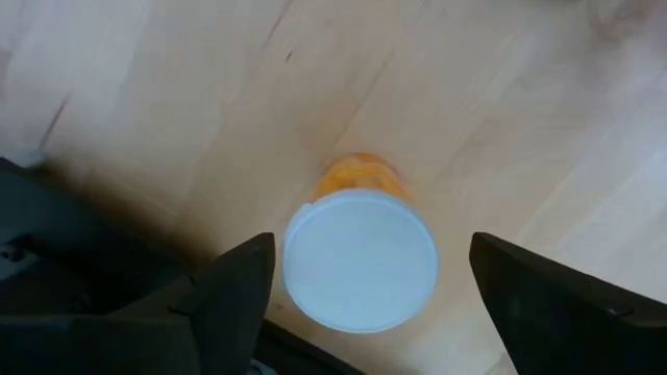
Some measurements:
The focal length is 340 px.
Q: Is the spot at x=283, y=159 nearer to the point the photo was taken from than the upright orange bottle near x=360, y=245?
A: Nope
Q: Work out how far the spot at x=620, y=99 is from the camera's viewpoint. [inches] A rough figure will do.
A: About 5 in
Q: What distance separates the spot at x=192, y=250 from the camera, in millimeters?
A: About 175 mm
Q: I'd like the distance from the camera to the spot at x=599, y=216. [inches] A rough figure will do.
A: About 6 in
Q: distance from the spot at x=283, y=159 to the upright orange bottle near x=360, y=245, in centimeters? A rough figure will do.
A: About 8 cm
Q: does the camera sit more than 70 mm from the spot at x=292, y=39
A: Yep
